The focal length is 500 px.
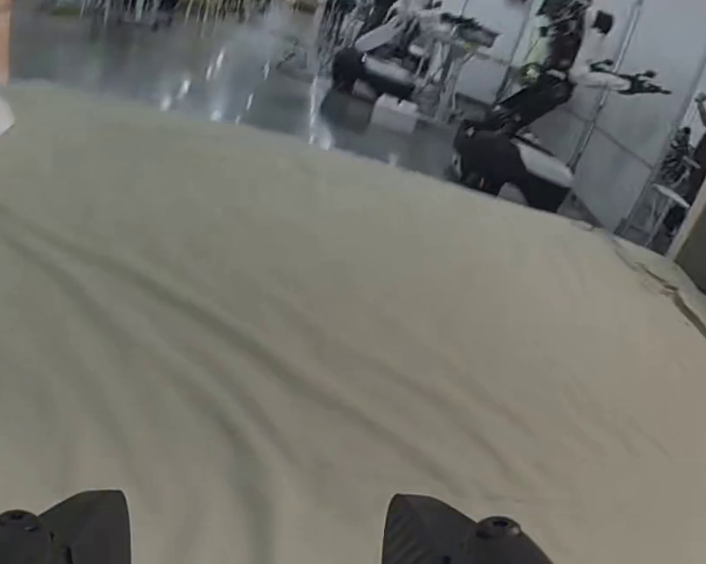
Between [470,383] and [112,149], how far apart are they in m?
0.580

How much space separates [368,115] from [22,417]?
11.479 ft

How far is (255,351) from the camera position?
16.47 inches

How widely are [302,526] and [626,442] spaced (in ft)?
1.320

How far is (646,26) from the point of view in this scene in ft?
8.845

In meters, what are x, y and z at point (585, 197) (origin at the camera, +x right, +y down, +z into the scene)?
(1.643, -0.586, 3.243)

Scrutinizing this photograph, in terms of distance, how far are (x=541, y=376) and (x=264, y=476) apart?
14.23 inches

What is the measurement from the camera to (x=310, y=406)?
0.390 m

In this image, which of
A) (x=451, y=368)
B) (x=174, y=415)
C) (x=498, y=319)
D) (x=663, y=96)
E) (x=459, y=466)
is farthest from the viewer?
(x=663, y=96)

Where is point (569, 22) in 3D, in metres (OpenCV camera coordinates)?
(1.197, -1.357, 2.283)

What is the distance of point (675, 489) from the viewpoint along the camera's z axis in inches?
18.11

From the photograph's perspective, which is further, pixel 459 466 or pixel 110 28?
pixel 110 28

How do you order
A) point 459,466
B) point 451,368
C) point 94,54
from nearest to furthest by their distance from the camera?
point 459,466 → point 451,368 → point 94,54

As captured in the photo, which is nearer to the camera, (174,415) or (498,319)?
(174,415)

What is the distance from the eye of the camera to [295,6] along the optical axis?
5.649 m

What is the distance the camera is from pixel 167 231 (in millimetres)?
524

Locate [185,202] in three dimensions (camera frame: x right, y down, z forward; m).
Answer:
(-0.207, -0.102, 0.591)

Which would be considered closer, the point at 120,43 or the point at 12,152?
the point at 12,152

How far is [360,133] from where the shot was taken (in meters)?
3.084

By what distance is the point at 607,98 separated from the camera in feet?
10.195

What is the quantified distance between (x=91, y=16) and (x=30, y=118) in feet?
16.684

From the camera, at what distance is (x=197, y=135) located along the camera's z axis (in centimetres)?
79.9

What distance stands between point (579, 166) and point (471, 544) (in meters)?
3.801
